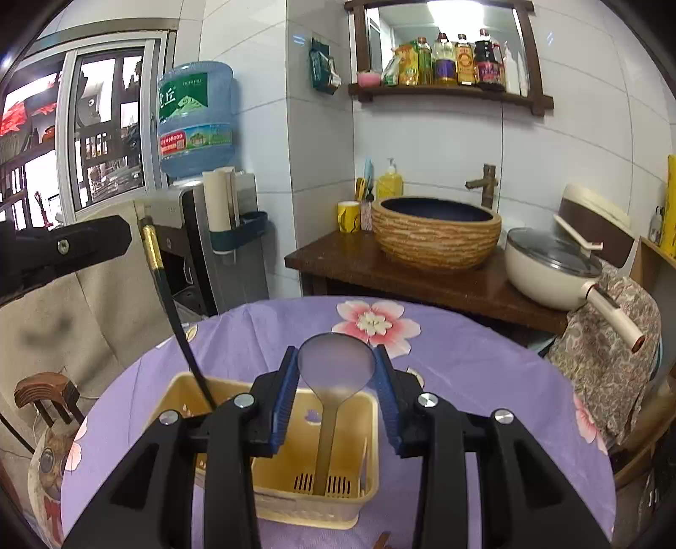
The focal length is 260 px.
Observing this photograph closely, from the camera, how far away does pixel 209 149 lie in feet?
2.04

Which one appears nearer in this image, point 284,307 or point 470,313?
point 284,307

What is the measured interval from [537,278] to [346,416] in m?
0.51

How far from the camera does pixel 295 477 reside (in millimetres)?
194

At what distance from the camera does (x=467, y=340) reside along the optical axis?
388mm

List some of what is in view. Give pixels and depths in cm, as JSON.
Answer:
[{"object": "counter", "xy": [451, 294], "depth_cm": 53.9}, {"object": "yellow caddy", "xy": [321, 498], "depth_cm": 9.0}, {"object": "spoon", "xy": [334, 380], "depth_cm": 11.5}]

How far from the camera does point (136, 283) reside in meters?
0.75

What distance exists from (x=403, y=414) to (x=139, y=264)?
1025 mm

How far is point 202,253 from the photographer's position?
67.2cm

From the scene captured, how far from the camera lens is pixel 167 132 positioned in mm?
542

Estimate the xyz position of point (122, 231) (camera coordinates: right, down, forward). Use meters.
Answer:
(-0.095, -0.024, 0.083)

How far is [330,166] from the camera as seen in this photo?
2.792 ft

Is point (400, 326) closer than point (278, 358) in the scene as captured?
No

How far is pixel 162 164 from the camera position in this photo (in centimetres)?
61.8

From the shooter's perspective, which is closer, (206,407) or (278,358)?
(206,407)

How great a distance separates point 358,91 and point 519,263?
0.81 m

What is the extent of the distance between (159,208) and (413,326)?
77.3cm

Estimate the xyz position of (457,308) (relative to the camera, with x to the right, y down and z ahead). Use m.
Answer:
(0.267, 0.050, 0.536)
